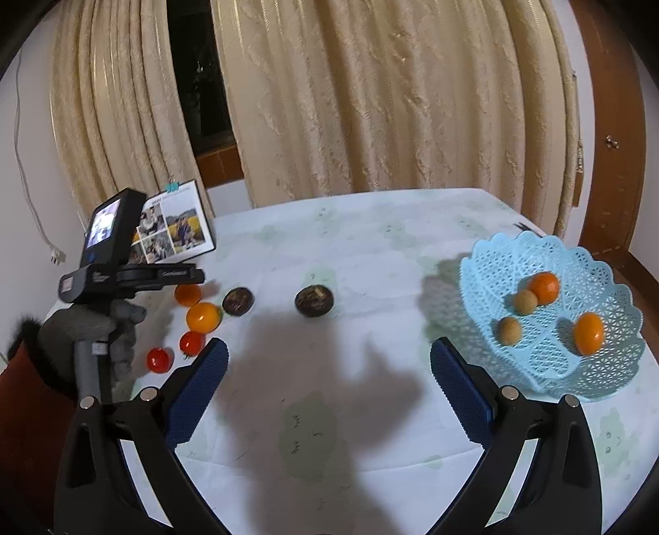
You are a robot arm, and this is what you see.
Question: Would pulling the dark round fruit at (314,301) toward the red tomato at (159,361) mean dragging it to the right in the image?
Answer: No

Question: Using column numbers that increase to the right, is the column of the red tomato at (159,361) the bigger number compared with the dark round fruit at (314,301)?
Answer: No

Question: Reading the photo left to right like a line of English text, do you come to the blue basket at (499,266) after or before the photo's centre?
Answer: After

Question: To centre the blue basket at (499,266) in the photo, should the blue basket at (499,266) be slid right or left, as seen from the camera?
Answer: Left

